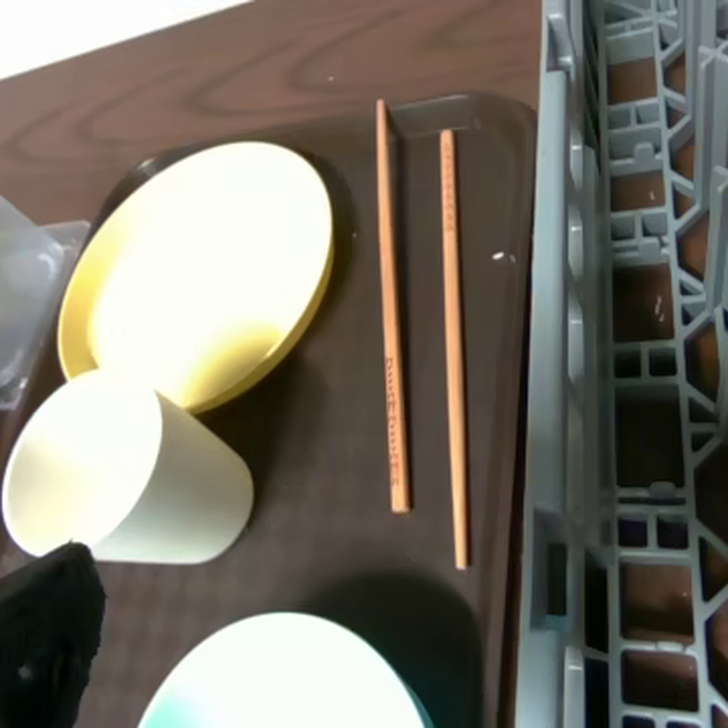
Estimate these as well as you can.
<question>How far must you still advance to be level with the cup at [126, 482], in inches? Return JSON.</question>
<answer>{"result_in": 5.3}</answer>
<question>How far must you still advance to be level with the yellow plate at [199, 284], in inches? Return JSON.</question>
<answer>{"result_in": 12.0}</answer>
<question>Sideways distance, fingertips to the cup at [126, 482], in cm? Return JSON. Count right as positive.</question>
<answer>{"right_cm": -10.9}</answer>
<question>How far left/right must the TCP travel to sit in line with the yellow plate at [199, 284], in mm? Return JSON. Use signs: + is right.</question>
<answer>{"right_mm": -129}</answer>
